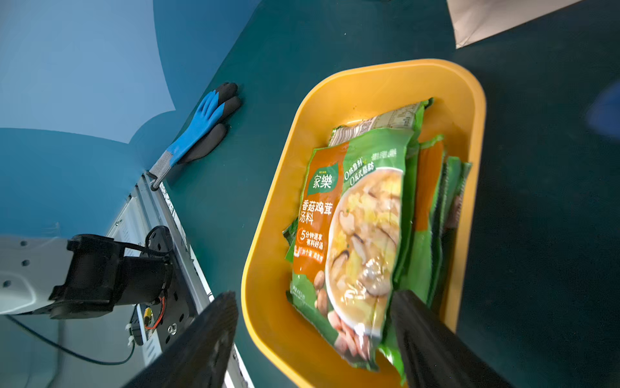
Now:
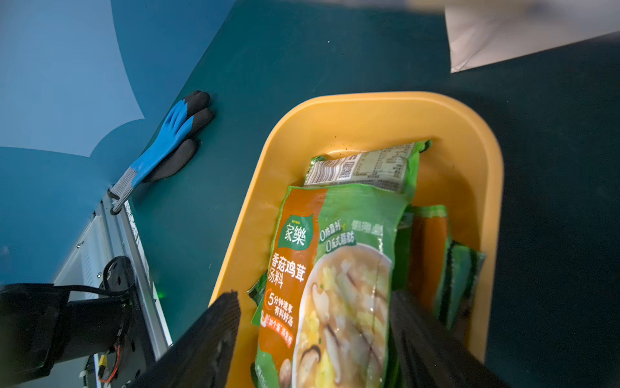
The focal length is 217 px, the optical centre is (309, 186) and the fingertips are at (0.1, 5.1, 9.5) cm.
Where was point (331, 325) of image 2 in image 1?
[357, 233]
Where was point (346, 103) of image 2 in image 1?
[365, 74]
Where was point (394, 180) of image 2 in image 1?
[404, 127]
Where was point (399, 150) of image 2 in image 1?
[408, 108]
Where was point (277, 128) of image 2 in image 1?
[307, 100]
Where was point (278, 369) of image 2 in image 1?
[313, 280]
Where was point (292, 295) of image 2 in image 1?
[321, 227]
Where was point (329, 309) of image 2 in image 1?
[354, 223]
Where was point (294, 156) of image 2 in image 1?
[319, 125]
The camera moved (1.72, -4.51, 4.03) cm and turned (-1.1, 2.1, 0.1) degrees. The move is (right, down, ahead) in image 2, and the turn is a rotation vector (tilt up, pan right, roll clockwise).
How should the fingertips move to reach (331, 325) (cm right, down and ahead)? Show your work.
Match in image 1: (357, 233)
Lens distortion: small
With the camera's turn undone = (357, 233) rotated by (1.1, -2.1, -0.1) degrees = (349, 228)
Disparity in y = 228 - 325 = -97 px
Pixels from centre = 228 - 186 = 42 px
Depth = (focal length · move down - pixels from centre · move ahead) / disparity = (217 · (-4.51) - 42 · 4.03) / (-97) = (-978.67 - 169.26) / (-97) = -1147.93 / (-97) = 11.8 cm
Right of the camera ≈ 1.2 cm
Down from the camera ≈ 7.0 cm
From the fingertips = (right, down, depth) - fingertips = (1.2, 7.0, 11.8) - (0.1, 5.1, 9.5) = (1.1, 1.9, 2.3) cm
Would the fingertips close on that exact spot? no
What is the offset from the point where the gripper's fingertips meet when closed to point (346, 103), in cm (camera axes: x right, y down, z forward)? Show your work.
Match in image 1: (365, 74)
Lens distortion: small, but non-square pixels can throw off triangulation
Depth ≈ 18.0 cm
Right of the camera ≈ 3.1 cm
Down from the camera ≈ -6.3 cm
From the fingertips = (right, down, depth) - fingertips = (3.1, -6.3, 18.0) - (0.1, 5.1, 9.5) = (3.0, -11.4, 8.5) cm
Would the fingertips close on that exact spot? no
